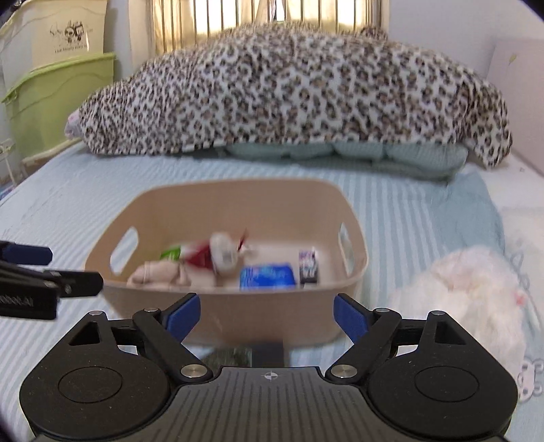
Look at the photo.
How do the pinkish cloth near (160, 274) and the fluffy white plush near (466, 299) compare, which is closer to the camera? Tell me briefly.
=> The fluffy white plush, it seems.
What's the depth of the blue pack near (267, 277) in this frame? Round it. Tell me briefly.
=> It's roughly 31 cm from the lens.
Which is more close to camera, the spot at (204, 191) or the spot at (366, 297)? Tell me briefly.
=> The spot at (366, 297) is closer.
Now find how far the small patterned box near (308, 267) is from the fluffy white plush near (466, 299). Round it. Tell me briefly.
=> It's about 20 cm.
